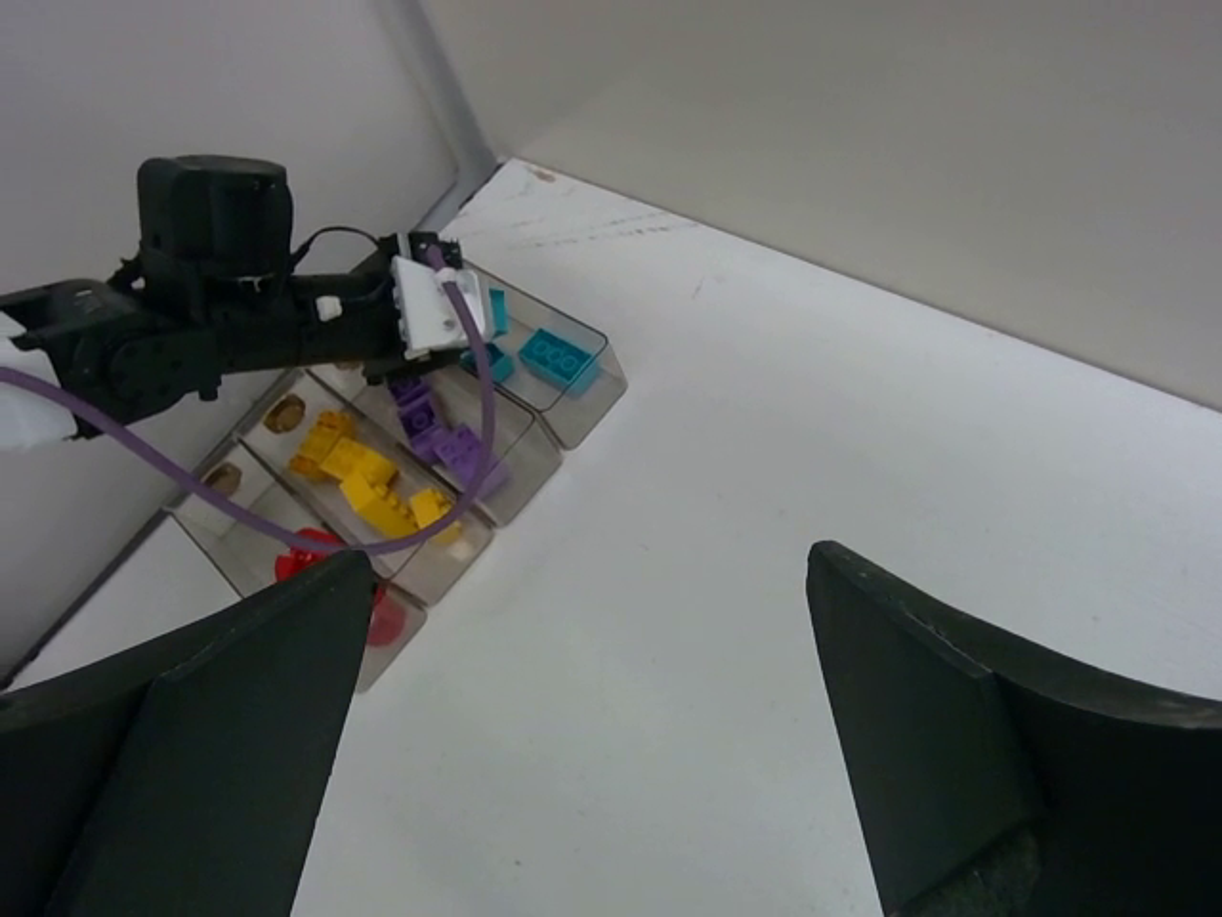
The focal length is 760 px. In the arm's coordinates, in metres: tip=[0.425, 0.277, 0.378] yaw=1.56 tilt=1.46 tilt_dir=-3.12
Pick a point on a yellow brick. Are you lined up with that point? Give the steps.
Yellow brick: at (371, 501)
Spot straight below the gripper: (767, 818)
Gap right in the picture ≈ -0.250 m
Gap up in the picture ≈ 0.209 m
Picture right, in the arm's axes = (cos(yaw), sin(yaw)) = (cos(1.56), sin(1.56)) = (0.011, 1.000)
Picture up, in the arm's axes = (-sin(yaw), cos(yaw)) = (-1.000, 0.011)
Move = gap right · picture right + gap up · picture up = -0.250 · (0.011, 1.000) + 0.209 · (-1.000, 0.011) = (-0.212, -0.248) m
Target = tip + move = (0.425, 0.277) + (-0.212, -0.248) = (0.213, 0.029) m
Distance to move = √((-0.212)² + (-0.248)²) = 0.326 m
Lined up (within 0.02 m)? 0.326 ≥ 0.02, so no
